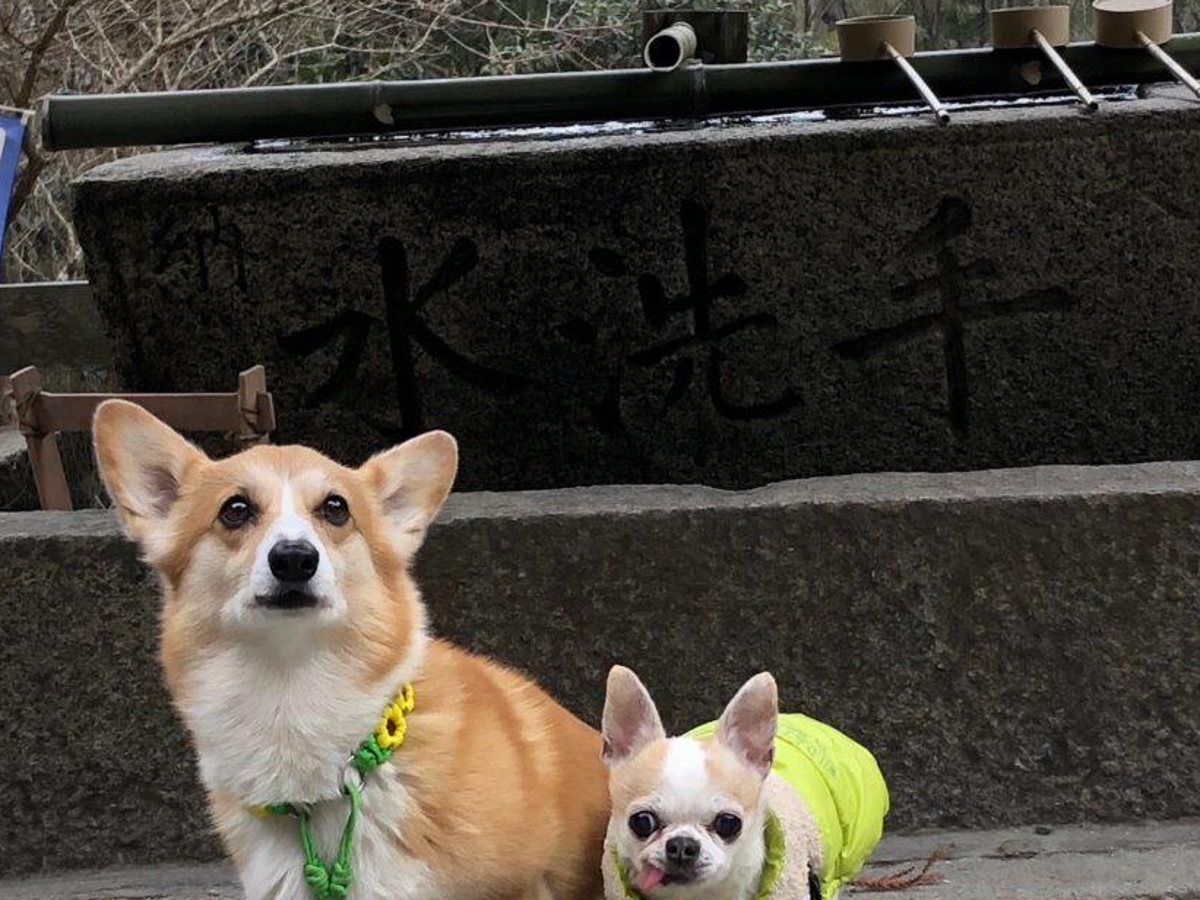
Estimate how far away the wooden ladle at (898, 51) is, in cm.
446.9
